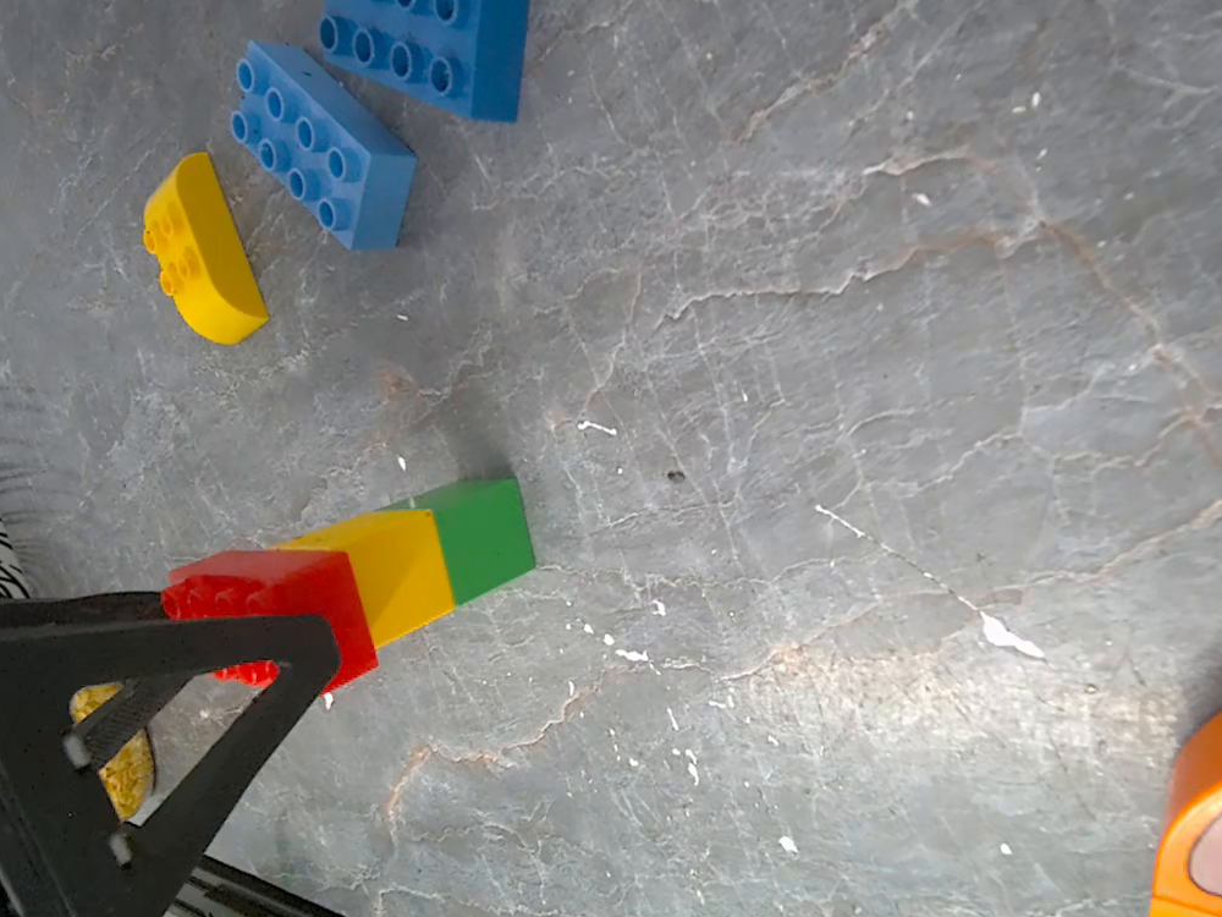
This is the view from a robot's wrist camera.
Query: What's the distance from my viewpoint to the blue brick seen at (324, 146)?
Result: 10.4in.
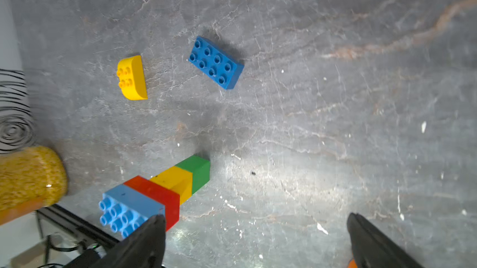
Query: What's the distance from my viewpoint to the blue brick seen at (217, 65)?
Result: 8.9in.
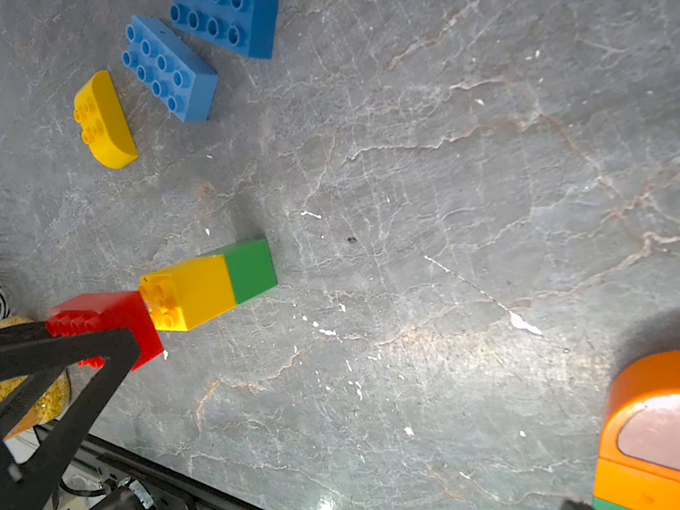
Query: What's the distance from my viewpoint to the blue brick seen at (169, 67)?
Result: 10.6in.
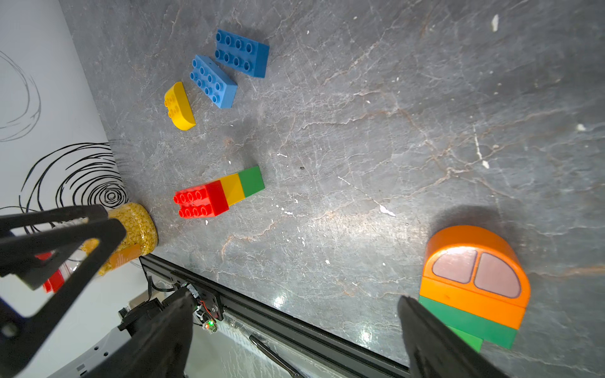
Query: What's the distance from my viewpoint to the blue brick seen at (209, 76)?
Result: 10.5in.
